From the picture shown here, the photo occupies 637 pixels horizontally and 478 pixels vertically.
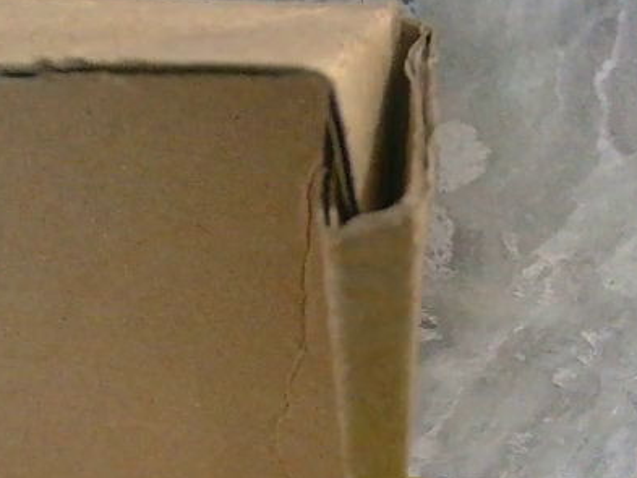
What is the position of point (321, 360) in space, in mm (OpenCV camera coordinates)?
(1, 20, 101)

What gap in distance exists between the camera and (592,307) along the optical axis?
11.0cm

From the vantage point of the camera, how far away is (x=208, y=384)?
0.108m

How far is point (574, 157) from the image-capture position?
0.306 feet

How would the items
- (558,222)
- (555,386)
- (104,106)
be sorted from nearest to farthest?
(104,106) → (558,222) → (555,386)

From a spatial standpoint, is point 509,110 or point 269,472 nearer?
point 509,110

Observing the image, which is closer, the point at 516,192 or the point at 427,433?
the point at 516,192

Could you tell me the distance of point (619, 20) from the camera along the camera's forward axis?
0.081 m

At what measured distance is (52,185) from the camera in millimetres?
88

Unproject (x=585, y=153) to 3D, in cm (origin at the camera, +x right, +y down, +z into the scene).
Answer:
(4.0, -1.3, 9.3)

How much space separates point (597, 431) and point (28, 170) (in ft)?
0.389

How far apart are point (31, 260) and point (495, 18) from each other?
0.243 ft

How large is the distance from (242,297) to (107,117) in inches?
1.23

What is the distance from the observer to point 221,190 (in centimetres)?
8.5

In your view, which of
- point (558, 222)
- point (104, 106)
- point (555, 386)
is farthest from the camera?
point (555, 386)

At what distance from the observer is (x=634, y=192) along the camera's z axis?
9.5 cm

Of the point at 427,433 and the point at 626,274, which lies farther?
the point at 427,433

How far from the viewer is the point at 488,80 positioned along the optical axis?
3.47 inches

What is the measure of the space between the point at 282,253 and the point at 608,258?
55 mm

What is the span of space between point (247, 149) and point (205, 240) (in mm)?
16

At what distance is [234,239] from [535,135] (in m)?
0.046

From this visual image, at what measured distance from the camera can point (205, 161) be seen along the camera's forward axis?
0.270ft

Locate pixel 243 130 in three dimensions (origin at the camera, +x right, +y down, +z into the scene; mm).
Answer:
(-9, -13, 79)
